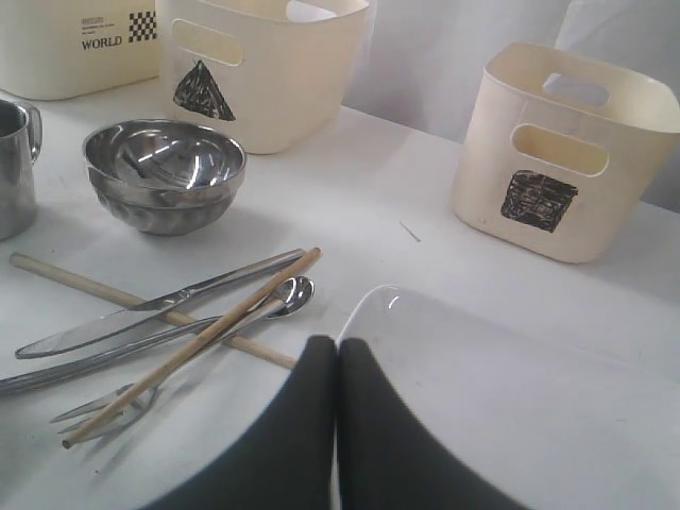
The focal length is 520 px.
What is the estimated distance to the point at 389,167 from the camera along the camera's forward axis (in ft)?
2.02

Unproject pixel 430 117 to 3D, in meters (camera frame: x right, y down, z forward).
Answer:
(0.135, -0.168, 0.767)

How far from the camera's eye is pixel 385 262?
452 millimetres

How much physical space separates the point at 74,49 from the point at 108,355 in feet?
1.33

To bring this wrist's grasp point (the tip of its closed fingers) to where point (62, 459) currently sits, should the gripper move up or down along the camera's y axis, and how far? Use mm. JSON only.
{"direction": "down", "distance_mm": 83}

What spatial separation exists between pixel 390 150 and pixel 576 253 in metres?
0.26

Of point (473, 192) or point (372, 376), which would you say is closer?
point (372, 376)

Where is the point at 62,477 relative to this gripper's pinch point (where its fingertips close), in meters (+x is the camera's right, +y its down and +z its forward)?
(-0.135, 0.089, 0.140)

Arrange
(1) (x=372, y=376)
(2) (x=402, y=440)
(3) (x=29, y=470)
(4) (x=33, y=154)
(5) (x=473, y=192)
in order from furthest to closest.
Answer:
(5) (x=473, y=192) → (4) (x=33, y=154) → (3) (x=29, y=470) → (1) (x=372, y=376) → (2) (x=402, y=440)

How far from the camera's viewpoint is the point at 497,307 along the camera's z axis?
0.42 m

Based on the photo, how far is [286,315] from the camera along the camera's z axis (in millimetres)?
374

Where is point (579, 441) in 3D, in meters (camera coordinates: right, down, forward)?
(0.149, 0.129, 0.327)

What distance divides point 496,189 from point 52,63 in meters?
0.48

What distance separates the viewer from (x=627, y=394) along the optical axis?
1.202 ft

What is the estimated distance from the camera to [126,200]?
14.64 inches

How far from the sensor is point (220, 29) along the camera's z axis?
19.48 inches

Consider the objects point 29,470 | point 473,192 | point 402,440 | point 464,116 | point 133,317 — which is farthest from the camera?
point 464,116

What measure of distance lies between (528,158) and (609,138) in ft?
0.20

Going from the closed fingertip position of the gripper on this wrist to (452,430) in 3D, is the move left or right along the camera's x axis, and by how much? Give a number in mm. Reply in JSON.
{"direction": "right", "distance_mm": 69}

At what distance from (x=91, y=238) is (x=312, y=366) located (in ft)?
1.21

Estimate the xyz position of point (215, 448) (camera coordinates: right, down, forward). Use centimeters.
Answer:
(-6.7, 11.7, 28.5)

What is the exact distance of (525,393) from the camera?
0.35 m

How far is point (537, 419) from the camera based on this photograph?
0.34m

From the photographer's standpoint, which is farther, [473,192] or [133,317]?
[473,192]

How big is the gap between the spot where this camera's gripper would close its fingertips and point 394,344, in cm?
25.7

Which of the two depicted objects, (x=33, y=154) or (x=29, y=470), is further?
(x=33, y=154)

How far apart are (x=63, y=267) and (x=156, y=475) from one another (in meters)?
0.19
